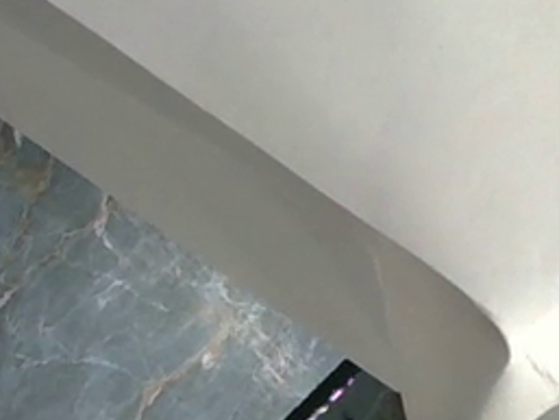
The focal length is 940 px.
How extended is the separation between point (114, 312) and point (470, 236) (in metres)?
0.27

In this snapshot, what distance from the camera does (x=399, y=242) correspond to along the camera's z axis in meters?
0.10

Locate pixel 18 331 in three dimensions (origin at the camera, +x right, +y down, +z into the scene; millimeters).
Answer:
(-87, 42, 333)

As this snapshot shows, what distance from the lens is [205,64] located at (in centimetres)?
10.3

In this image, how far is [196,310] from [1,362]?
0.233 feet

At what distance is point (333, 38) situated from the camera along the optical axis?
0.333ft

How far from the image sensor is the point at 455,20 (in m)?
0.10

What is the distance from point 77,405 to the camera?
0.34m

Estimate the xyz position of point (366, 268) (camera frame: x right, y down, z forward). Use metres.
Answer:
(0.010, 0.006, 0.103)

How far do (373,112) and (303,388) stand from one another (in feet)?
0.98

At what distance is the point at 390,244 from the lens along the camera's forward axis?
97 millimetres

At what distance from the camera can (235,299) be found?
37.0 centimetres

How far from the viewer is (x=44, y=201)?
0.33m

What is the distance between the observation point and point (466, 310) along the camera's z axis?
0.309 ft

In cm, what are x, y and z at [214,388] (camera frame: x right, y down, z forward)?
(-2.4, 6.9, 36.8)

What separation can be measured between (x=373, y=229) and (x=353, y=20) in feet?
0.07

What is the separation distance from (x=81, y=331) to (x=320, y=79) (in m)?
0.26
